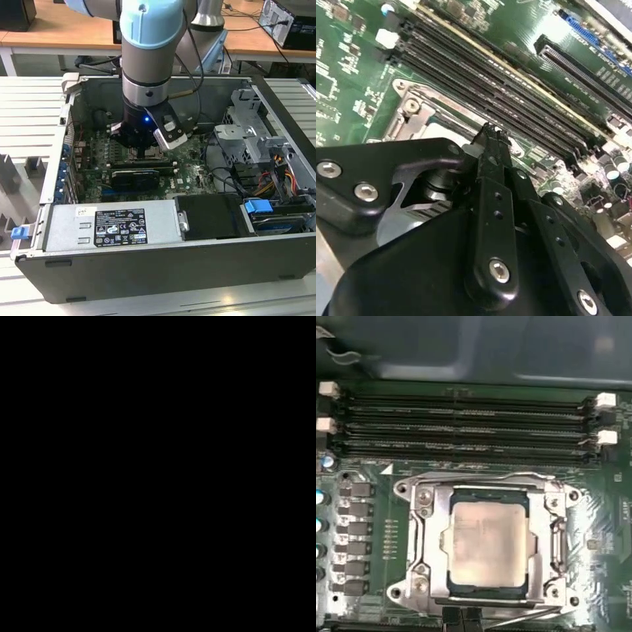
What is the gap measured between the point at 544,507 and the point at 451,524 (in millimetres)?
50

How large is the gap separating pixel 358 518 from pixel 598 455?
0.430ft

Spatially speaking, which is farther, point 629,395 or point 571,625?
point 629,395

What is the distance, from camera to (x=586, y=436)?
0.202 meters

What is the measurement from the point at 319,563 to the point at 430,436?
9.1 centimetres

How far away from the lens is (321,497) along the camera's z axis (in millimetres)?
180

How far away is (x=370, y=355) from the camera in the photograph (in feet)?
0.620

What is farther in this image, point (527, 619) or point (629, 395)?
point (629, 395)

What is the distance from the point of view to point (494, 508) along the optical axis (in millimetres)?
189

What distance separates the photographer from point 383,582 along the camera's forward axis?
183 millimetres

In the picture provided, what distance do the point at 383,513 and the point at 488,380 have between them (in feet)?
0.314

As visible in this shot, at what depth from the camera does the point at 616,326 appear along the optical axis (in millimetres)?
159

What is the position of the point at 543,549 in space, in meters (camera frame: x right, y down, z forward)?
(0.035, 0.039, 0.188)

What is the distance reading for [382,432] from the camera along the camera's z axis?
0.195 metres

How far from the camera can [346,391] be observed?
0.192m

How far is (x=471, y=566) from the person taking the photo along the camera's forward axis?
0.597ft

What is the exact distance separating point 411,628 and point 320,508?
8.0 cm

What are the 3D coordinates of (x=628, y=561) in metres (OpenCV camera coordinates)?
(0.083, 0.047, 0.198)

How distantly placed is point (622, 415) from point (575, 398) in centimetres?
2.9

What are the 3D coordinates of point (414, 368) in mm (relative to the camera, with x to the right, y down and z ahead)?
(-34, -60, 202)

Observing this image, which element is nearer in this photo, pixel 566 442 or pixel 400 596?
pixel 400 596
